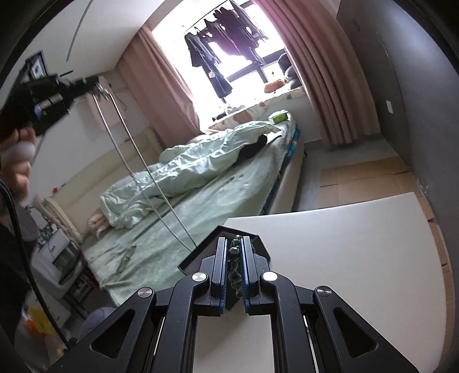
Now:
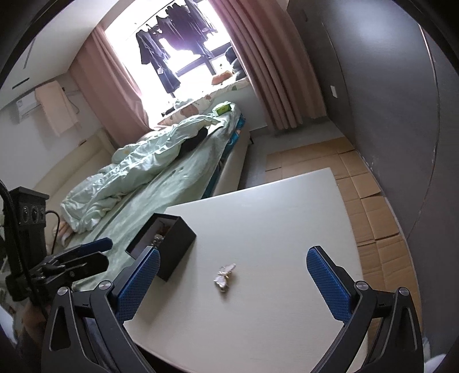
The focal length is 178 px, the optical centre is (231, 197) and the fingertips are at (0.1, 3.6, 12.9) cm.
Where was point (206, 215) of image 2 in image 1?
[281, 234]
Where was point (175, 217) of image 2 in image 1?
[245, 233]
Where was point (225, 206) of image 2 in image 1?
[300, 225]
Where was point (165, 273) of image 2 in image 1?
[230, 300]
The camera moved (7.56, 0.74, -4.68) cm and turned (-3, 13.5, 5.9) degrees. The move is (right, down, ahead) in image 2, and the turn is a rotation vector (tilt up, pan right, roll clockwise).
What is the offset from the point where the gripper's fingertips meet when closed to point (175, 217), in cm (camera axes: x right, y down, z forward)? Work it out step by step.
Match in image 1: (245, 233)
Lens distortion: too large to triangulate
Estimated depth ≈ 32.3 cm
Right of the camera ≈ -10.7 cm
Down from the camera ≈ 3.7 cm
From the fingertips = (right, down, depth) - fingertips = (-10.7, 3.7, 32.3) - (0.1, 3.6, 12.9) = (-10.8, 0.1, 19.4) cm
Would closing now pinch that exact spot? no
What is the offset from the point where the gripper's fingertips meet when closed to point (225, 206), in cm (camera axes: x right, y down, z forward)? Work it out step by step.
Match in image 1: (300, 225)
Lens distortion: too large to triangulate
Estimated depth ≈ 37.3 cm
Right of the camera ≈ -1.4 cm
Down from the camera ≈ 1.8 cm
From the fingertips = (right, down, depth) - fingertips = (-1.4, 1.8, 37.3) - (0.1, 3.6, 12.9) = (-1.5, -1.8, 24.4) cm
Would closing now pinch that exact spot? no
